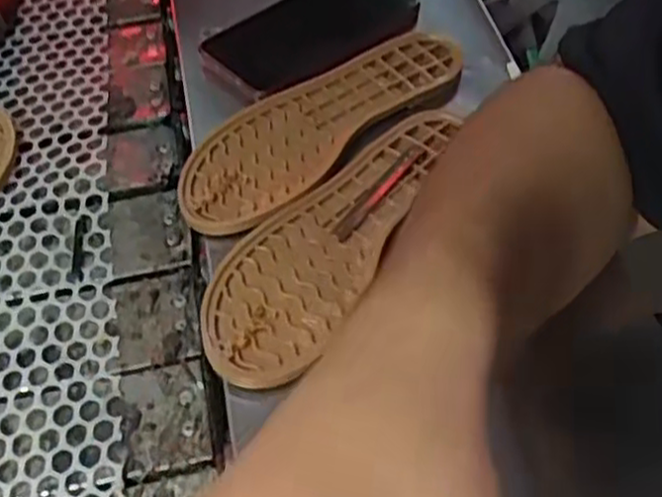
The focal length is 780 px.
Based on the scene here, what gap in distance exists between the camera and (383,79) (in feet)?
1.857

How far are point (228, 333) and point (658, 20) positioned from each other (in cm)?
26.1

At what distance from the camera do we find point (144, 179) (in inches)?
21.14

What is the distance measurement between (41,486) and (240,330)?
13.1cm

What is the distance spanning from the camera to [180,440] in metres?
0.427

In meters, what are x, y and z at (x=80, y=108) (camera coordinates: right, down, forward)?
(-0.186, -0.104, 0.582)

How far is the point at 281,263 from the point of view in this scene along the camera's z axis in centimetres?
46.2

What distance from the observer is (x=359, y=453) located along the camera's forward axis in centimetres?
18.4

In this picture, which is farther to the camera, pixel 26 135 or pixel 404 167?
pixel 26 135

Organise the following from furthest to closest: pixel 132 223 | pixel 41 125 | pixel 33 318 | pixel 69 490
pixel 41 125 > pixel 132 223 > pixel 33 318 > pixel 69 490

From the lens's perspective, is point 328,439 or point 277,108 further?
point 277,108

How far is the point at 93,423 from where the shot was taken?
0.430 m

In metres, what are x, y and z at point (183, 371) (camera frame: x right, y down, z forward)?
(-0.085, 0.071, 0.452)

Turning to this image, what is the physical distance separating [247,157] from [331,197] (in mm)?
68

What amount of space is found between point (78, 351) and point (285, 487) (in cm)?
31.1

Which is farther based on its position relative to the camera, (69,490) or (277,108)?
(277,108)

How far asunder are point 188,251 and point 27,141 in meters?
0.158

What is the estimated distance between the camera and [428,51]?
1.906ft

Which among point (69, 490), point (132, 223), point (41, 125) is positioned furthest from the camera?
point (41, 125)

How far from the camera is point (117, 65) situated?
2.047 feet

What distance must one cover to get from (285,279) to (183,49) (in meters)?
0.246

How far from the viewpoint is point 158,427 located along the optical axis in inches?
17.01

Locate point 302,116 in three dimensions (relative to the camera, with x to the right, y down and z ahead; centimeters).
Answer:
(-2.0, -9.1, 54.1)
